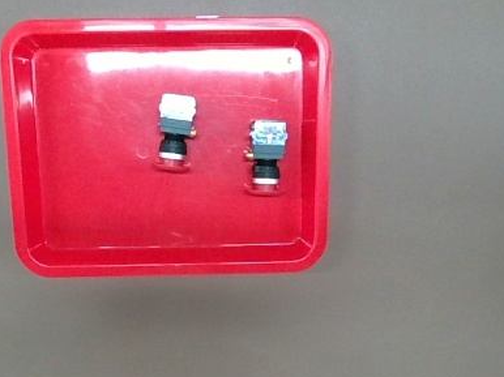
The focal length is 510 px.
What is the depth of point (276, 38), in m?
0.52
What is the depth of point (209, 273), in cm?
55.2
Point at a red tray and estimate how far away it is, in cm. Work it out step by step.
Pixel: (97, 211)
Endpoints: (8, 149), (329, 143)
Size in pixels = sqrt((329 - 8)**2 + (149 - 143)**2) = 321 px
Physical size ~ 33.2 cm
Distance = focal length * physical size / size in pixels = 510 * 33.2 / 321 = 52.7 cm
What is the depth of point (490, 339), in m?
0.60
